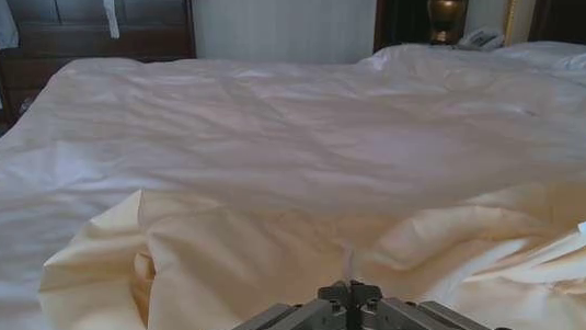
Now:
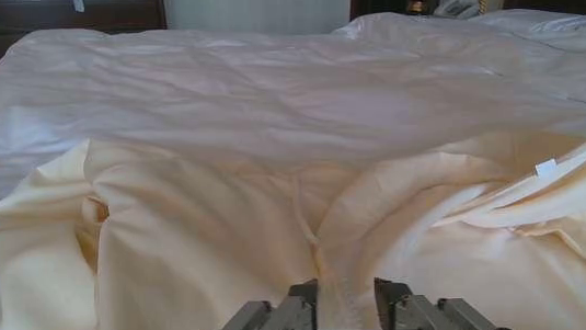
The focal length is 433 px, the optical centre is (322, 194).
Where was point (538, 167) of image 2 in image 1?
[581, 225]
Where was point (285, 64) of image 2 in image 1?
[314, 97]
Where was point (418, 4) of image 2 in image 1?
[443, 34]
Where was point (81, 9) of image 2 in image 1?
[117, 35]
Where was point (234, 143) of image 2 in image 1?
[269, 183]
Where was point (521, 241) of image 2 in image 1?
[560, 300]
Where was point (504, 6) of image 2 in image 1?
[529, 37]
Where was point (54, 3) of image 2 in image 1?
[91, 30]
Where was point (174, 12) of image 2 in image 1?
[204, 39]
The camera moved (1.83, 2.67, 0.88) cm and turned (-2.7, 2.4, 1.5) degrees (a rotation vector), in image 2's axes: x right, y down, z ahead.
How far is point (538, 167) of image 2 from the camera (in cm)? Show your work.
In image 1: (581, 225)
Lens distortion: small
Corrected for the turn = (581, 225) rotated by (2.7, -2.4, -1.5) degrees = (557, 198)
Disparity in y = 198 - 167 = 31 px
Pixels from centre = 198 - 194 = 4 px
Depth = (focal length * move down - pixels from centre * move ahead) / disparity = (433 * 2.67 - 4 * 0.88) / 31 = (1156.11 - 3.52) / 31 = 1152.59 / 31 = 37.2 cm
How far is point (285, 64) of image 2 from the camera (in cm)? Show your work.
In image 1: (314, 97)
Lens distortion: small
Corrected for the turn = (314, 97) rotated by (2.7, -2.4, -1.5) degrees = (293, 76)
Disparity in y = 76 - 64 = 12 px
Pixels from centre = 76 - 194 = -118 px
Depth = (focal length * move down - pixels from centre * move ahead) / disparity = (433 * 2.67 - (-118) * 0.88) / 12 = (1156.11 - (-103.84)) / 12 = 1259.95 / 12 = 105.0 cm
